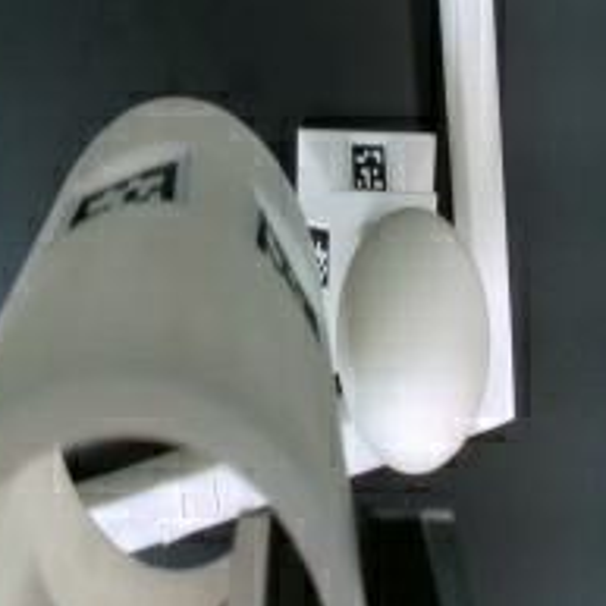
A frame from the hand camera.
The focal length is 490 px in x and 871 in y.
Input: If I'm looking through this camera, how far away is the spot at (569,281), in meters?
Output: In camera coordinates, the spot at (569,281) has a depth of 0.329 m.
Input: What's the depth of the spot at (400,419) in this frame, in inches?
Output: The spot at (400,419) lies at roughly 7.3 in from the camera.
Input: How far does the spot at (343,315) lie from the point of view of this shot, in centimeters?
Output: The z-distance from the camera to the spot at (343,315) is 20.2 cm.
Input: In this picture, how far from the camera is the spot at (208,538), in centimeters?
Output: The estimated depth of the spot at (208,538) from the camera is 33.9 cm.
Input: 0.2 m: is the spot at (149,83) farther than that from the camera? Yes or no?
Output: Yes.
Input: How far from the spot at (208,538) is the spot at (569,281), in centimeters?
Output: A straight line from the spot at (569,281) to the spot at (208,538) would be 26.1 cm long.
